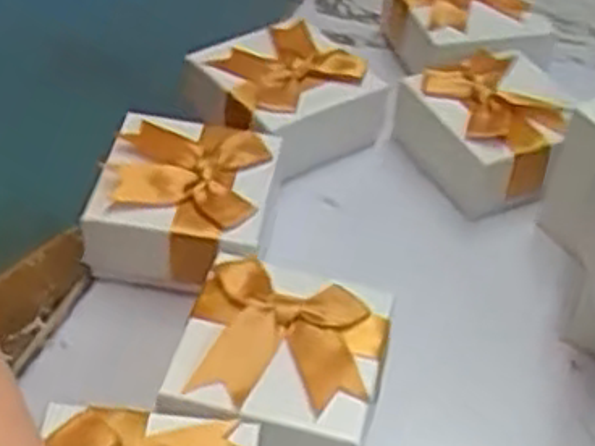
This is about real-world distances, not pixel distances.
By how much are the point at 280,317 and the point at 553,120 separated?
175mm

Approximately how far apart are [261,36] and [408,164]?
0.319 feet

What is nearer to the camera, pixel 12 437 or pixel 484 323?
pixel 12 437

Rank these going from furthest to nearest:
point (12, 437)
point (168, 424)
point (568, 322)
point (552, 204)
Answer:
point (552, 204) > point (568, 322) > point (168, 424) > point (12, 437)

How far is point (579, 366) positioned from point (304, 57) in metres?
0.189

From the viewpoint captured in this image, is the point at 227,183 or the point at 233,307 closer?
the point at 233,307

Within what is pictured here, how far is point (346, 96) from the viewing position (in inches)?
18.39

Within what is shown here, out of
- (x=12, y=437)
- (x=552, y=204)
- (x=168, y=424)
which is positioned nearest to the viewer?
(x=12, y=437)

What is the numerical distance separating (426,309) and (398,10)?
207 mm

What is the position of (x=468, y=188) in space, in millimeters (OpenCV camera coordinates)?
(78, -16, 463)

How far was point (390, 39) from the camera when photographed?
1.837 feet

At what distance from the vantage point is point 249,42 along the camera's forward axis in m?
0.498

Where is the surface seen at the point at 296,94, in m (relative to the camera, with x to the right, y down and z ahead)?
(0.000, -0.059, 0.459)

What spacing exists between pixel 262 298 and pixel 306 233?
105mm

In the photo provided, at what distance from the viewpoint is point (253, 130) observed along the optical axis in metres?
0.440

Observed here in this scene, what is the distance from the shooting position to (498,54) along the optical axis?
51.0 cm

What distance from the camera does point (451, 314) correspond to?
428 mm

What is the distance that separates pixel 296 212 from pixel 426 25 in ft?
0.424

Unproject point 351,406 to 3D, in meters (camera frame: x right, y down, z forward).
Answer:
(0.018, 0.061, 0.337)

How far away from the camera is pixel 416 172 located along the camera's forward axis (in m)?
0.478

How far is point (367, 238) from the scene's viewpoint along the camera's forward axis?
1.506 ft

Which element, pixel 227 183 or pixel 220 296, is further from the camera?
pixel 227 183

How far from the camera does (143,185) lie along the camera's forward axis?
1.330 feet
